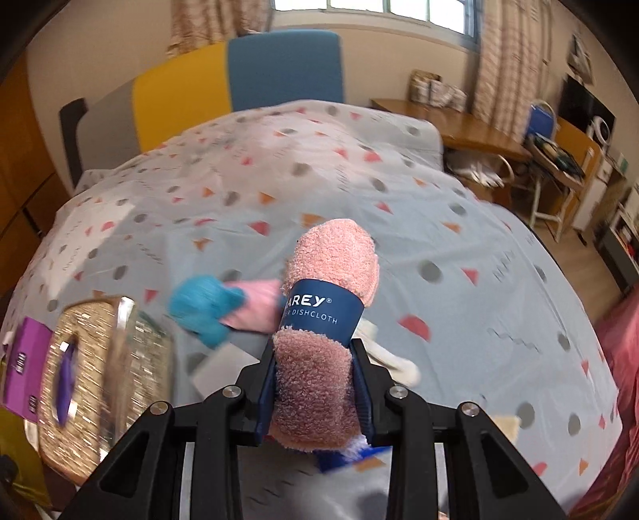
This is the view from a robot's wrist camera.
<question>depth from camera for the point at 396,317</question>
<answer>About 9.8 in from the camera.</answer>
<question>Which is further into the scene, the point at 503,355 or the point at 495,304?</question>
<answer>The point at 495,304.</answer>
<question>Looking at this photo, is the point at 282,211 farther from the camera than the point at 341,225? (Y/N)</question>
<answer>Y</answer>
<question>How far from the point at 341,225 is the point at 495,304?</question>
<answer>Roughly 10.0 in.</answer>
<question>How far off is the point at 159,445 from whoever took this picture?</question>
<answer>I'd estimate 1.8 in.</answer>
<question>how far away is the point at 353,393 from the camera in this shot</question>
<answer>It's 3.8 in away.</answer>
